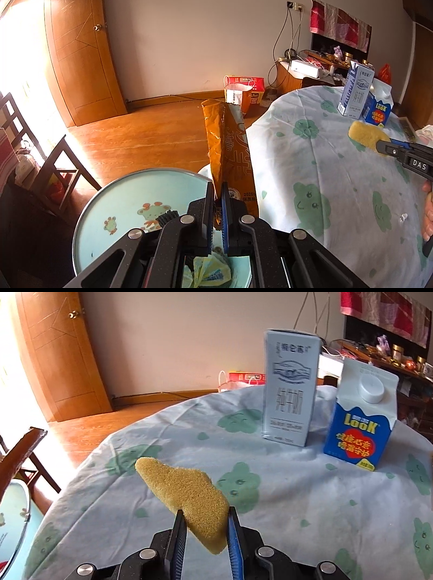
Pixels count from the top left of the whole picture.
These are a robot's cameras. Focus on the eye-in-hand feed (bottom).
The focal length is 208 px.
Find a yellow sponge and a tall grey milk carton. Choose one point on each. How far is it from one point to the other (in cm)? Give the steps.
Yellow sponge: pixel (186, 491), depth ≈ 11.9 cm
Tall grey milk carton: pixel (290, 387), depth ≈ 18.9 cm
Difference in the image plane ≈ 13.7 cm
Depth difference = 18.9 - 11.9 = 7.0 cm
Straight-line distance = √(difference in the image plane² + depth difference²) = √(13.7² + 7.0²) = 15.4 cm
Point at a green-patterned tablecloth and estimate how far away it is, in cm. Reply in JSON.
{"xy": [307, 511], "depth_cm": 16.4}
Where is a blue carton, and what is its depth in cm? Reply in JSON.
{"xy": [361, 417], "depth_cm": 16.4}
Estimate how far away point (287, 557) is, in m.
0.070
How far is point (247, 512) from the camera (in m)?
0.175
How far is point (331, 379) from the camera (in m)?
0.913
